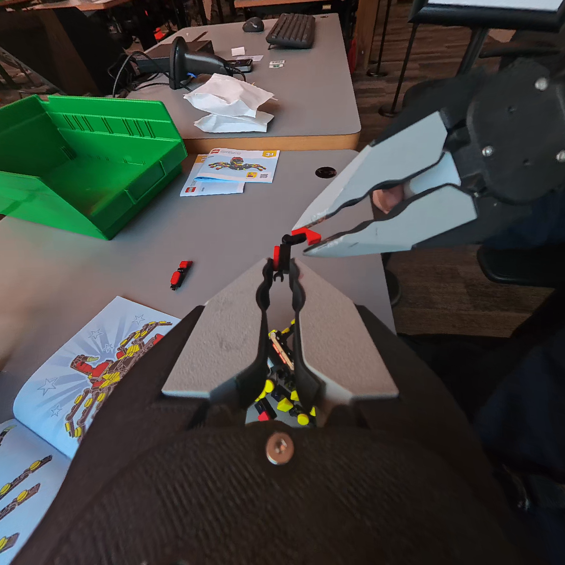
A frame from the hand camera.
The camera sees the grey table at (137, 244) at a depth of 324 mm.
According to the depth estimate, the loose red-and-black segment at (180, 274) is 273 mm from the camera.
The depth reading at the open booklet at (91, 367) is 218 mm.
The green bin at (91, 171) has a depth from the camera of 451 mm.
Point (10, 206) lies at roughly 341 mm from the camera.
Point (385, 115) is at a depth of 2136 mm.
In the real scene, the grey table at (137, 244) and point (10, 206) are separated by 203 mm, point to point.
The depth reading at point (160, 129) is 383 mm.
